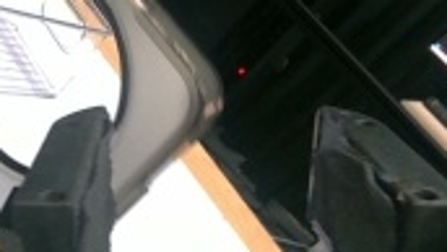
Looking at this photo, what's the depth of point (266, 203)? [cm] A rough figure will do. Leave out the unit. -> 224
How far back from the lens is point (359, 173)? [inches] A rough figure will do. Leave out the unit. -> 3
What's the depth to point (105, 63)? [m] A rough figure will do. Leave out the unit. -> 0.55
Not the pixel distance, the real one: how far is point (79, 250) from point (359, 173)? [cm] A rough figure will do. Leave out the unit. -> 4
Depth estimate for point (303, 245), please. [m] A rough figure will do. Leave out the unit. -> 2.14
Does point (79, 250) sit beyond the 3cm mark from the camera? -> yes
